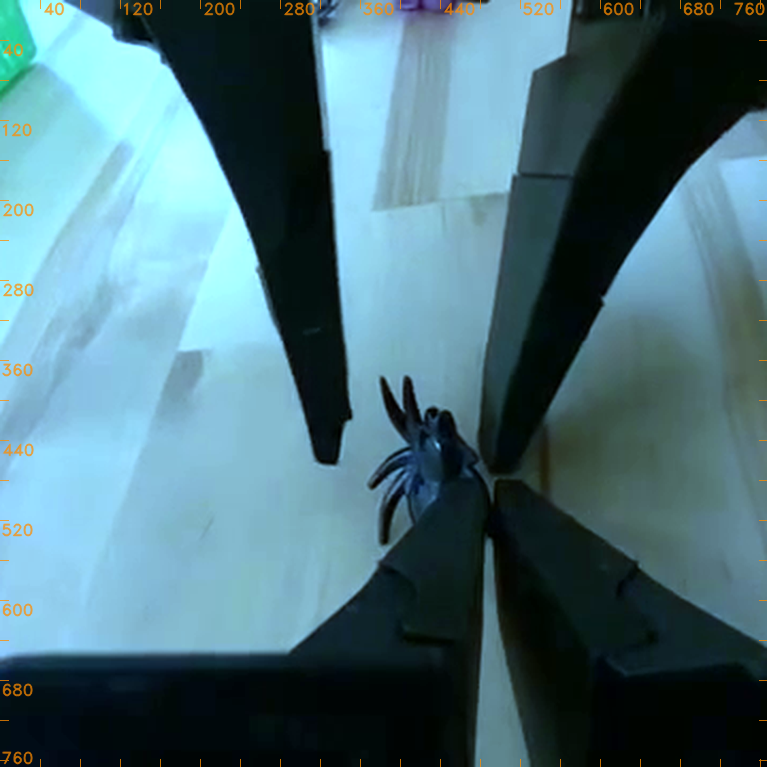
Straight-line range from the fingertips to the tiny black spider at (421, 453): 1.9 centimetres.
